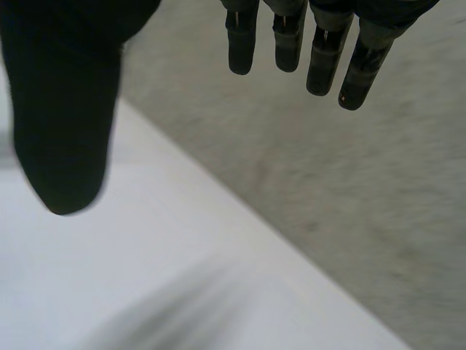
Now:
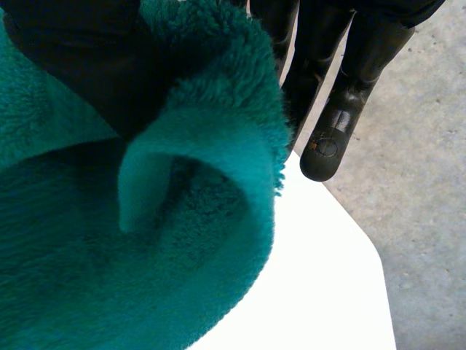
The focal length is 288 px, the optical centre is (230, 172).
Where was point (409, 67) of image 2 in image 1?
[431, 218]
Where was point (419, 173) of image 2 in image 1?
out of view
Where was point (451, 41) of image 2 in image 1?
[459, 197]
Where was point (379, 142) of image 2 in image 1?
[427, 283]
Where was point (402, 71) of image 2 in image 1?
[426, 221]
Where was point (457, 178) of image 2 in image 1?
out of view
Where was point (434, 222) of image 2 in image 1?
out of view
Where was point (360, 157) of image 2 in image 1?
[413, 298]
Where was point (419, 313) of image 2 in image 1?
out of view
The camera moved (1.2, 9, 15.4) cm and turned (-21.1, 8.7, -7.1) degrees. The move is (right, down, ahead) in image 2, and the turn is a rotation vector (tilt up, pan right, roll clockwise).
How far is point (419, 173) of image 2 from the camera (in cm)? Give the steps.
In image 1: out of view, so can't triangulate
Depth by eye ≈ 52.5 cm
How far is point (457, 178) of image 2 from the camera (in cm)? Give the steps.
In image 1: out of view, so can't triangulate
Depth by eye ≈ 50.4 cm
